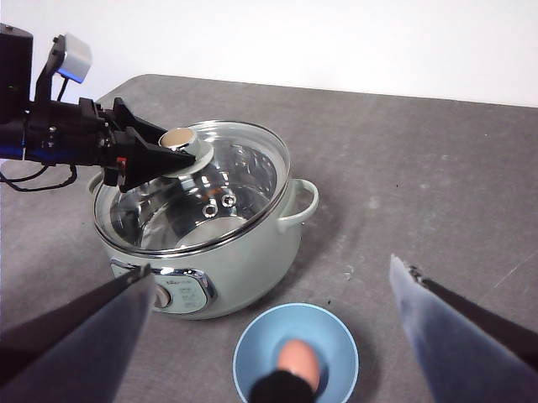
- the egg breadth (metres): 0.03
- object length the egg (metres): 0.04
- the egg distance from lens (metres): 0.38
